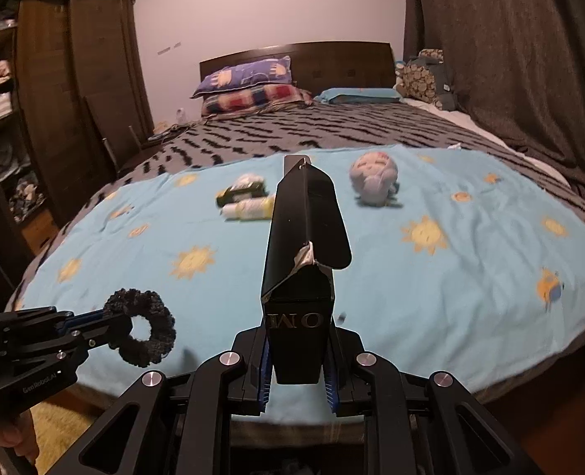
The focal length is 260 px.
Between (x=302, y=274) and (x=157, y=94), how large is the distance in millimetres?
2341

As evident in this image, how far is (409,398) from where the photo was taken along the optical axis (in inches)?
2.30

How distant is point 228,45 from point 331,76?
32.85 inches

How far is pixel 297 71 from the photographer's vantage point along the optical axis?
1.602 meters

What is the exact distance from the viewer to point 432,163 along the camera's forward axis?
1.597ft

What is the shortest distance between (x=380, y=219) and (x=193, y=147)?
90.8 cm

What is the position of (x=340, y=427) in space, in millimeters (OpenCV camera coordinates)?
(42, 168, 178)

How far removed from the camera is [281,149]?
68.2 cm

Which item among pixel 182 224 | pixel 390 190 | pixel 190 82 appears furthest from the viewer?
pixel 190 82

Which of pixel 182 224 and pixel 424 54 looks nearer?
pixel 182 224

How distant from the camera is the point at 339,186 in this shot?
419mm

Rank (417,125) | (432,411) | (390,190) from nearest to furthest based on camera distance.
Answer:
1. (432,411)
2. (390,190)
3. (417,125)

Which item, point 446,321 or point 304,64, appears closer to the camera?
point 446,321

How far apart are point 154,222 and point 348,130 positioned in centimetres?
65.5

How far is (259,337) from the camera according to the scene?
0.089 metres

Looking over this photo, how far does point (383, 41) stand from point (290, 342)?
220.2cm

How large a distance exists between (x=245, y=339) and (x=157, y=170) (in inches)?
32.57

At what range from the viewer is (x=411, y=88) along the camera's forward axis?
4.781 feet

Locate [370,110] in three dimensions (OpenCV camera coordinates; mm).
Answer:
(416, -684, 1204)

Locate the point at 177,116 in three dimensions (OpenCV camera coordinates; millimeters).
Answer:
(-936, -1004, 1781)

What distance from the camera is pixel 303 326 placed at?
0.077 m

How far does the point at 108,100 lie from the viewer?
4.015 ft

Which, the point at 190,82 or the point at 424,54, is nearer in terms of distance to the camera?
the point at 424,54
